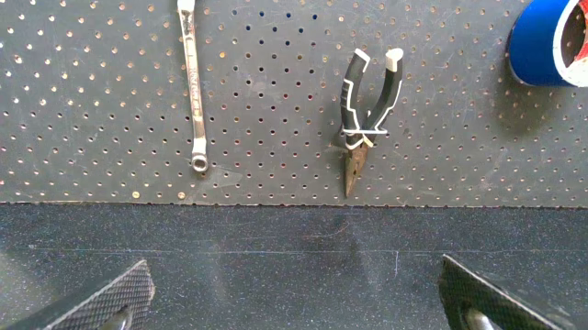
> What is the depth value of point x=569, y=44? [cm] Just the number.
30.7
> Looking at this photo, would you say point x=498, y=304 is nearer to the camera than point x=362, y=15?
yes
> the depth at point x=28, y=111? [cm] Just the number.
30.2
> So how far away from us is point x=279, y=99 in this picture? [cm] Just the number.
31.4
